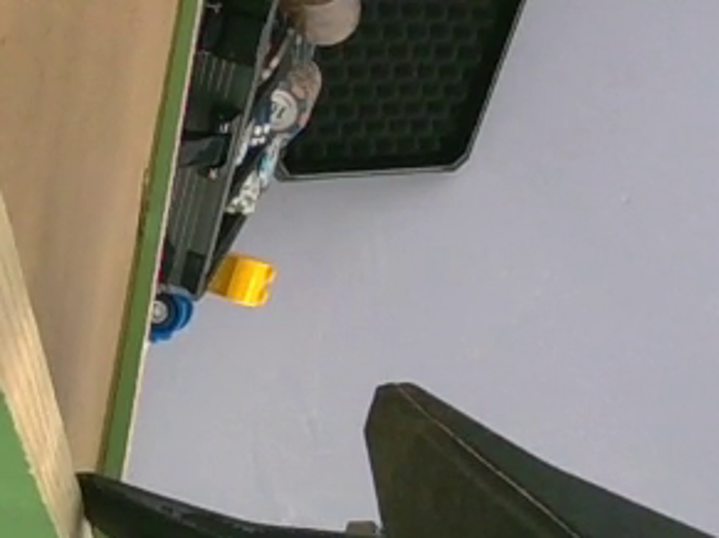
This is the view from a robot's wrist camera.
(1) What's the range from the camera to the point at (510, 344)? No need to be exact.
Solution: About 94 centimetres.
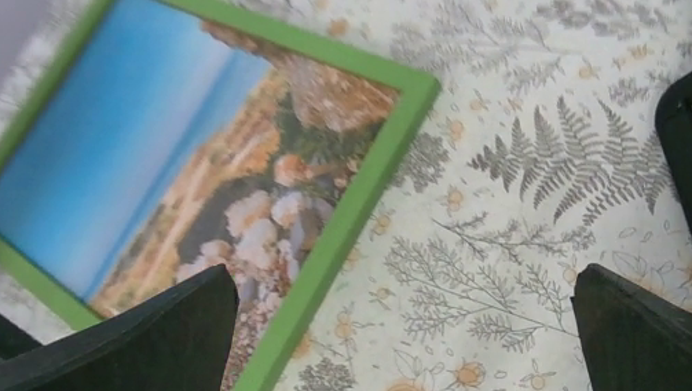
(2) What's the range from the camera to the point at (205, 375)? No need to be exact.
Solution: About 13 centimetres.
